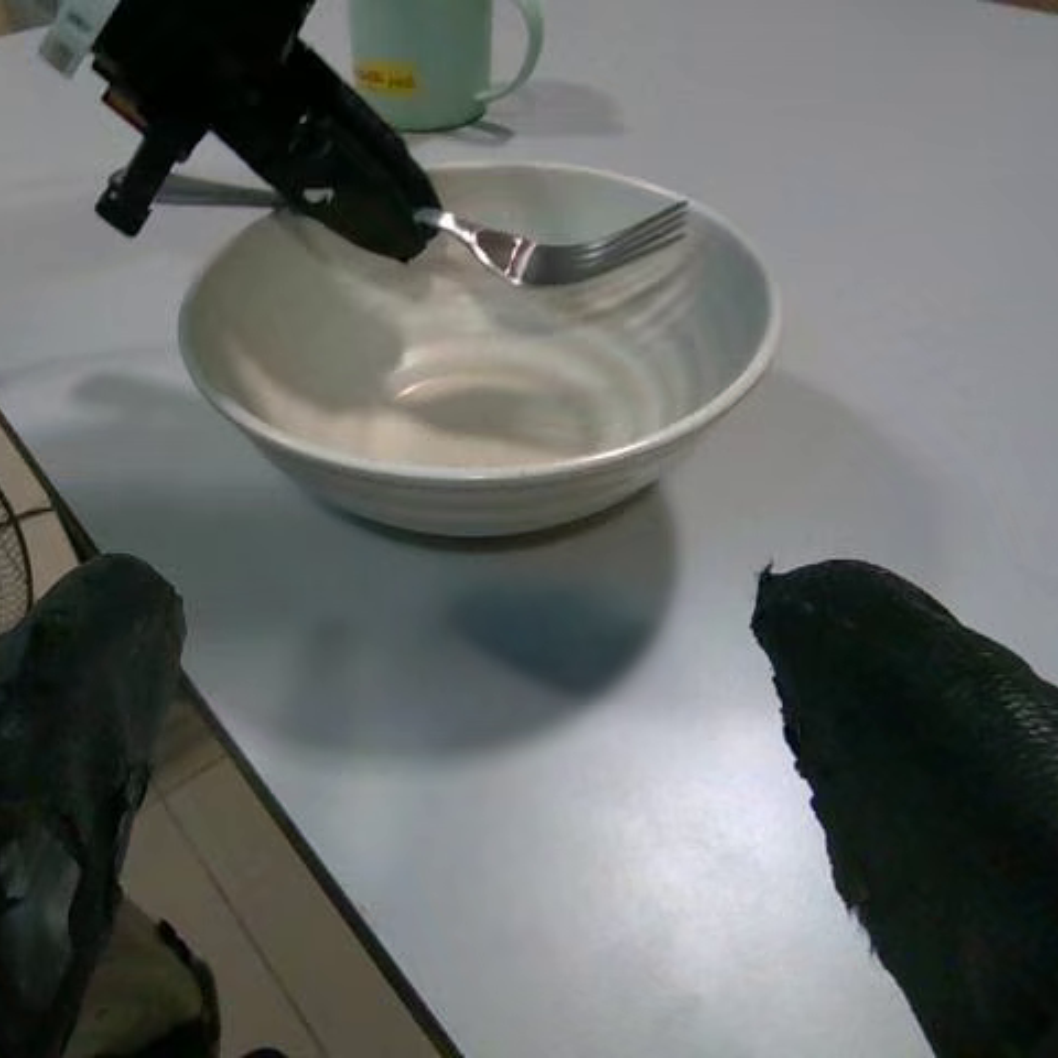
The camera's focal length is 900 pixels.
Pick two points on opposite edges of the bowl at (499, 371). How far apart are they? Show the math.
Actual span: about 13.9 cm
Edges: (193, 378), (766, 366)
Span in the image = sqrt((766 - 193)^2 + (378 - 366)^2) = 573 px
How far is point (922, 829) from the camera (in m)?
0.07
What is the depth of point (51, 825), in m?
0.07
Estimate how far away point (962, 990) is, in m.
0.07
